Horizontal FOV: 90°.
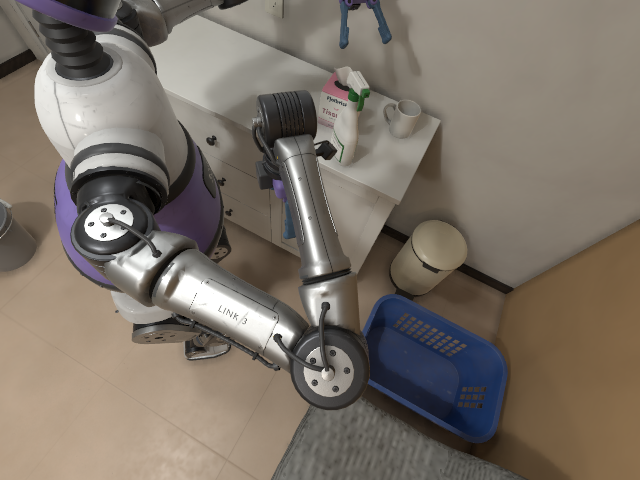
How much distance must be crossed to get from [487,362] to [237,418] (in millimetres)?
1069

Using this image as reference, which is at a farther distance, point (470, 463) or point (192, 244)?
point (470, 463)

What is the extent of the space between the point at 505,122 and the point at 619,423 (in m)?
0.908

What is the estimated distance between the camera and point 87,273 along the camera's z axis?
0.681 metres

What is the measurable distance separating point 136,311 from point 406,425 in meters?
0.882

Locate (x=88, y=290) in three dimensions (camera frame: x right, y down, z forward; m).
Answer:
(-1.085, 0.237, 1.512)

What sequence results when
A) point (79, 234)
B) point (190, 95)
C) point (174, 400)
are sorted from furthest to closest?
point (174, 400), point (190, 95), point (79, 234)

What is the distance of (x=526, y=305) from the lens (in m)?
1.504

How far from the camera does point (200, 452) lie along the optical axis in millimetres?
1262

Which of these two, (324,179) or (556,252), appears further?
(556,252)

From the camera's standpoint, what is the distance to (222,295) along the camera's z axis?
1.321 ft

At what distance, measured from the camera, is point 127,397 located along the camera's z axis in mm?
1324

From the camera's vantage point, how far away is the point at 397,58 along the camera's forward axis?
3.536 feet

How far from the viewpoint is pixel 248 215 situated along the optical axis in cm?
154.5

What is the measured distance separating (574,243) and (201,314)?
148.5cm

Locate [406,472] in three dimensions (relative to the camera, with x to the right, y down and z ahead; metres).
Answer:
(0.254, 0.682, 0.946)

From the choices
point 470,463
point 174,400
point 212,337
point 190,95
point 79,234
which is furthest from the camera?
point 174,400

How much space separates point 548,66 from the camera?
0.900m

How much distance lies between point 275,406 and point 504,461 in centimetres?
87.7

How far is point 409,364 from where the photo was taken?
1.508m

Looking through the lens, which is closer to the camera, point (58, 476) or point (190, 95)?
point (190, 95)

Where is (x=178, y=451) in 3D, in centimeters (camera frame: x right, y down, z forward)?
(-55.1, 82.3, 125.6)

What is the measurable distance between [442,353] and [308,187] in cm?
140.1
